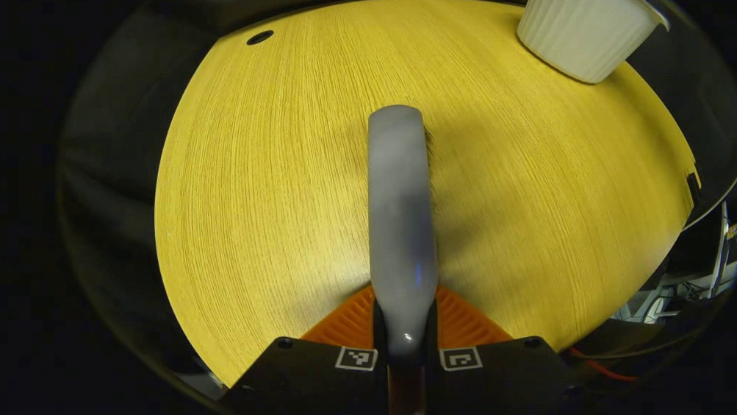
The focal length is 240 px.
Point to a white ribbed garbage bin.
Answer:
(579, 19)

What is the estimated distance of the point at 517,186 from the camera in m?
0.147

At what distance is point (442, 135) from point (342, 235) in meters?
0.109

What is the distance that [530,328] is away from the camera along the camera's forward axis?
12.4 centimetres

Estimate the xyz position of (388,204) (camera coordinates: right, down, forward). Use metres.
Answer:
(0.010, -0.001, 0.121)

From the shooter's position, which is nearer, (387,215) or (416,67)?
(387,215)

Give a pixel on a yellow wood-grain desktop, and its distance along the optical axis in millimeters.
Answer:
(289, 162), 170 millimeters

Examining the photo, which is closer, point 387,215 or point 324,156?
point 387,215

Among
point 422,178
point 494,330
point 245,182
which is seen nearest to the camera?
point 494,330

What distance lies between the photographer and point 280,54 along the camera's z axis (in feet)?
0.666

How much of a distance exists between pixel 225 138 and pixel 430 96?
19.1 centimetres

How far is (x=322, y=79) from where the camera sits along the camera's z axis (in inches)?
7.31

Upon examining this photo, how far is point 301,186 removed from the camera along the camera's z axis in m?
0.165

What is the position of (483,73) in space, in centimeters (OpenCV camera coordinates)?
(10.6, -14.6, 17.1)

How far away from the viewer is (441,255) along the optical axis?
0.476 ft

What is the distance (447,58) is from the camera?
0.178 metres

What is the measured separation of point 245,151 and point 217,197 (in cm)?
5.1

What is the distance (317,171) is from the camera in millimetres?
166

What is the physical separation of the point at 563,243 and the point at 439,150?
13.0cm
